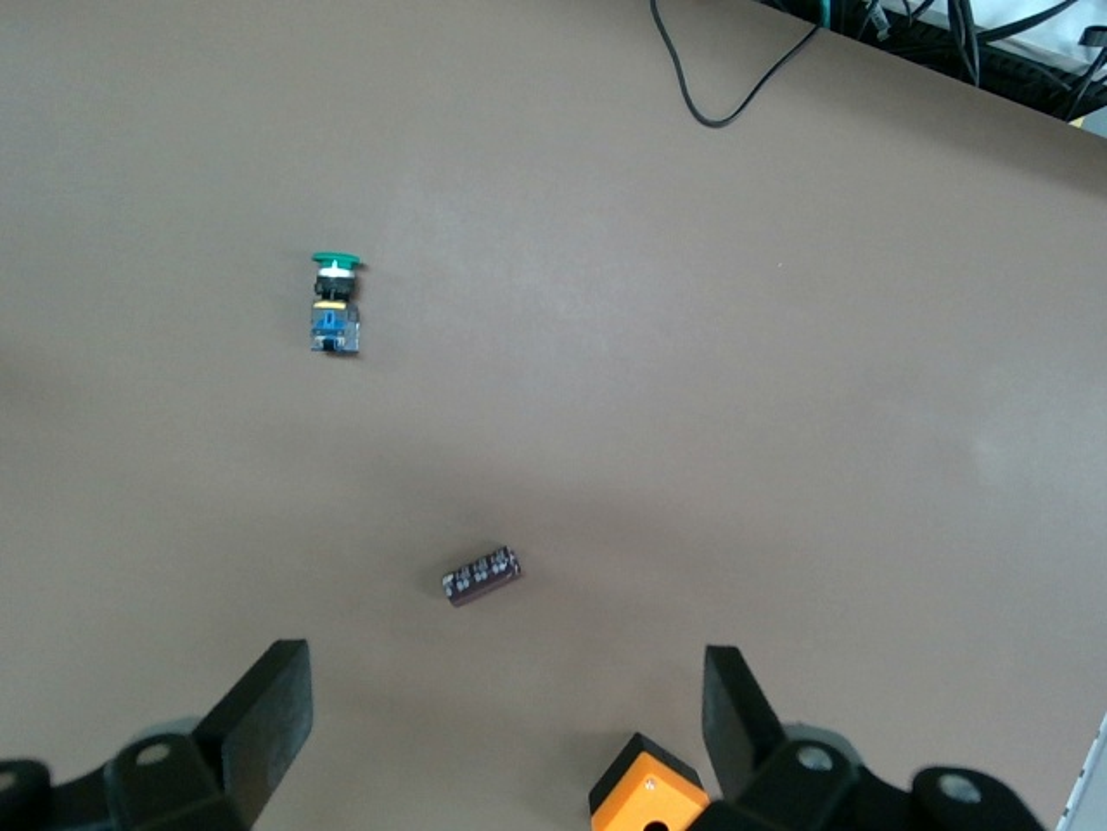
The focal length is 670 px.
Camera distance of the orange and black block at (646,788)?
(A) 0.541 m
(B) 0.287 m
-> A
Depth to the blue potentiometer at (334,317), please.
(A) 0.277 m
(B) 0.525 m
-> B
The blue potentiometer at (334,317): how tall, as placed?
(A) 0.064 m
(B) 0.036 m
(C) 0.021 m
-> B
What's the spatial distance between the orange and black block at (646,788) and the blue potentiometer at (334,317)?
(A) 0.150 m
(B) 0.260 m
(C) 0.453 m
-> C
